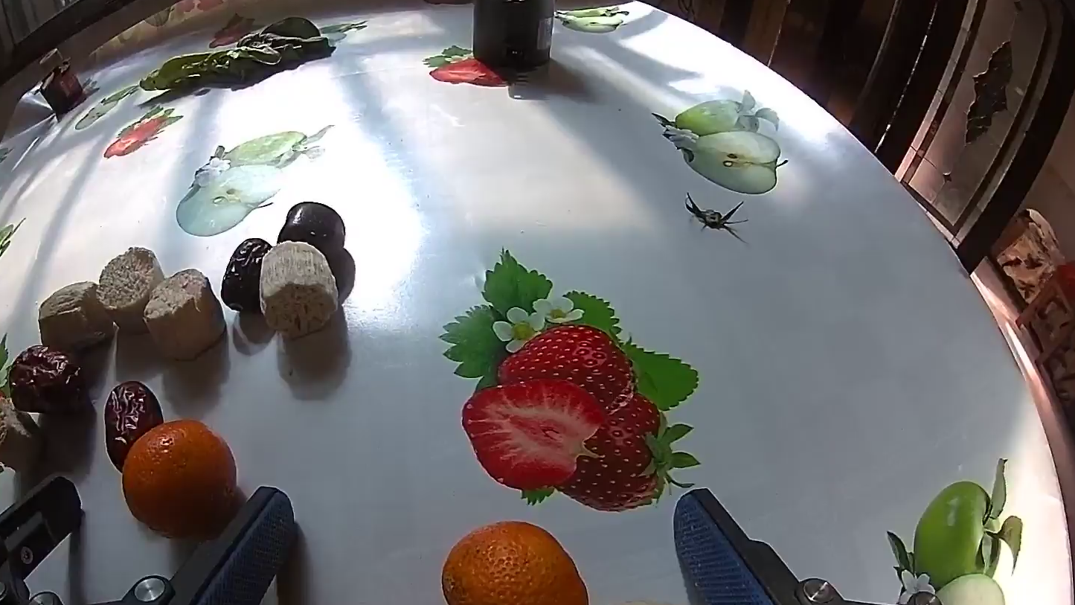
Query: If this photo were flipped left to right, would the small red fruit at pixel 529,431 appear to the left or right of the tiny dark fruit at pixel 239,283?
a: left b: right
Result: a: left
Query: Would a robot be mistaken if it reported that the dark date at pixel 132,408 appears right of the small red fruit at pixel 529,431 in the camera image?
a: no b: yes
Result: b: yes
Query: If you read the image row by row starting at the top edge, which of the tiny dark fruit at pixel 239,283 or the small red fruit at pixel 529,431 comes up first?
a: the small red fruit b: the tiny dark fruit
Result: b: the tiny dark fruit
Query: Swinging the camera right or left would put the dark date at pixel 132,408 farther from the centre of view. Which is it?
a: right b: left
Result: a: right
